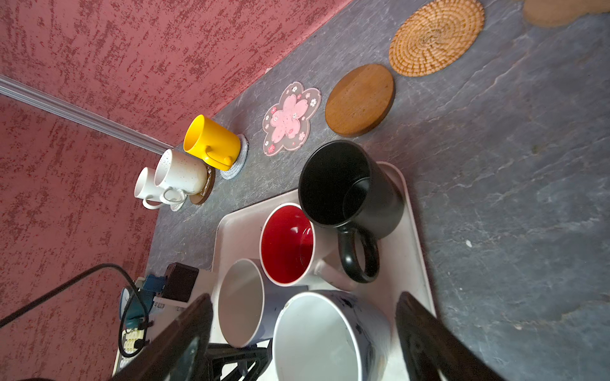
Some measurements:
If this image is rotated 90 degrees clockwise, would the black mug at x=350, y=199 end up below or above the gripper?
below

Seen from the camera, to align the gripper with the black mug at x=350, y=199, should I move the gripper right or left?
right

